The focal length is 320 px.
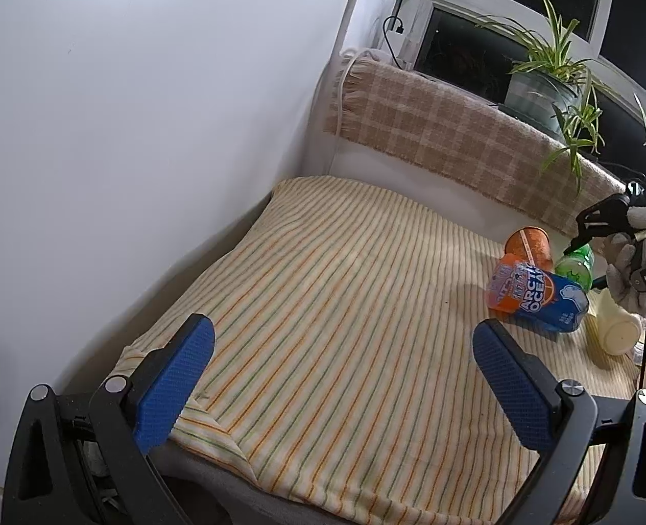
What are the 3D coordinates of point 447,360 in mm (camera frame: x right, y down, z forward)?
(105, 87, 247)

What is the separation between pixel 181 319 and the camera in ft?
0.717

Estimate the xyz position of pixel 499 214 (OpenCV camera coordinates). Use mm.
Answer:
(291, -74, 457)

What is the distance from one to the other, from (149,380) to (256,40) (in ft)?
0.964

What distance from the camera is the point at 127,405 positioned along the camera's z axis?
6.4 centimetres

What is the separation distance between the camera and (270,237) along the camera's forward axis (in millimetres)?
319

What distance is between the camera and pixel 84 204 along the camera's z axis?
0.524 feet

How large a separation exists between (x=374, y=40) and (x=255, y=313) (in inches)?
23.53

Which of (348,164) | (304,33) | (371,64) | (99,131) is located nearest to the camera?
(99,131)

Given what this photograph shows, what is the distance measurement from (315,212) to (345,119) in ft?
0.613

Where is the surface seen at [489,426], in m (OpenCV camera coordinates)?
(0.128, 0.135, 0.200)

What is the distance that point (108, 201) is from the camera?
0.181 m

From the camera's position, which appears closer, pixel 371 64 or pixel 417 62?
pixel 371 64

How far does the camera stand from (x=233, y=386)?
186mm

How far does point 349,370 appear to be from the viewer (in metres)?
0.222

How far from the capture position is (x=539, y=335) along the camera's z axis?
29.9cm

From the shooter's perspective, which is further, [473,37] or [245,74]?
[473,37]

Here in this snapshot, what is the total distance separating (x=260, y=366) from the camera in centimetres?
20.3

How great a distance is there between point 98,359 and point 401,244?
0.354m

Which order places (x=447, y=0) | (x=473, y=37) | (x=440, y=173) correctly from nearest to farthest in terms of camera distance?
(x=440, y=173)
(x=447, y=0)
(x=473, y=37)

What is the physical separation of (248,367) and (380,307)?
134 millimetres

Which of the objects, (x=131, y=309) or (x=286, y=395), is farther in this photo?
(x=131, y=309)

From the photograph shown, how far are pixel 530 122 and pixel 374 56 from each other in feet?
1.076
